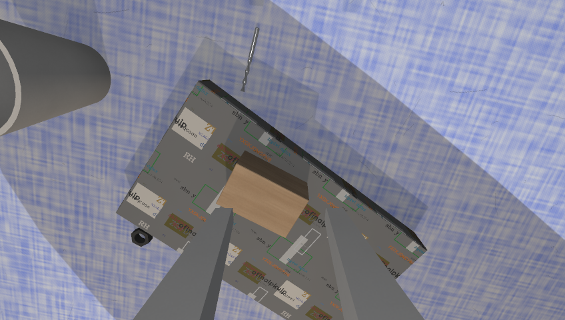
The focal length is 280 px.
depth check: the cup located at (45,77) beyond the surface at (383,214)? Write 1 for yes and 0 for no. 0
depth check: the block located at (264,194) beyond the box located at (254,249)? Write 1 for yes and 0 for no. 0
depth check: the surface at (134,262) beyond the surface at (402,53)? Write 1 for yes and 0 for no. 1
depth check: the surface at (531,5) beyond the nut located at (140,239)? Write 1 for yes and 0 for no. 0
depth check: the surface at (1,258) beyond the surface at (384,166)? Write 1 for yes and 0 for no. 1
